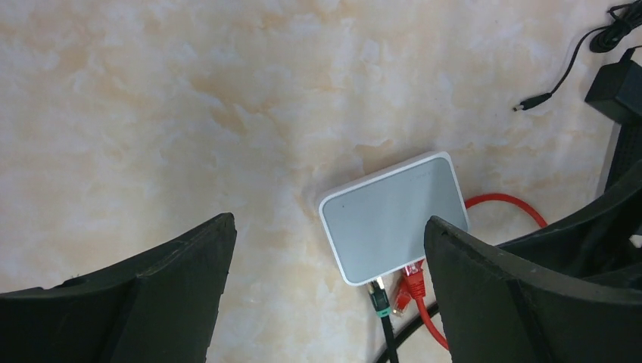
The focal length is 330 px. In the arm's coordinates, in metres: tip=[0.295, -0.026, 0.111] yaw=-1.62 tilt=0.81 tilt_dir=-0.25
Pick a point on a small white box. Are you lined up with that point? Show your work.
Small white box: at (375, 211)
Spot straight below the gripper: (300, 197)
Error right in the image ≈ 0.049 m
Error up in the image ≈ -0.008 m
Image right, in the arm's axes = (cos(yaw), sin(yaw)) = (cos(-1.62), sin(-1.62)) = (-0.049, -0.999)
Image up, in the arm's axes = (-sin(yaw), cos(yaw)) = (0.999, -0.049)
Move = error right × image right + error up × image up = 0.049 × (-0.049, -0.999) + (-0.008) × (0.999, -0.049) = (-0.010, -0.049) m
Target = tip + move = (0.295, -0.026) + (-0.010, -0.049) = (0.285, -0.075) m
Length of the move = √((-0.010)² + (-0.049)²) = 0.050 m
Lined up (within 0.02 m)? 0.050 ≥ 0.02, so no
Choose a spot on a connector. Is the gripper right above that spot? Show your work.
Connector: at (531, 102)
Spot straight below the gripper: (300, 197)
Error right in the image ≈ 0.191 m
Error up in the image ≈ 0.075 m
Image right, in the arm's axes = (cos(yaw), sin(yaw)) = (cos(-1.62), sin(-1.62)) = (-0.049, -0.999)
Image up, in the arm's axes = (-sin(yaw), cos(yaw)) = (0.999, -0.049)
Move = error right × image right + error up × image up = 0.191 × (-0.049, -0.999) + 0.075 × (0.999, -0.049) = (0.066, -0.194) m
Target = tip + move = (0.295, -0.026) + (0.066, -0.194) = (0.361, -0.220) m
Length of the move = √(0.066² + (-0.194)²) = 0.205 m
Lined up (within 0.02 m)? 0.205 ≥ 0.02, so no
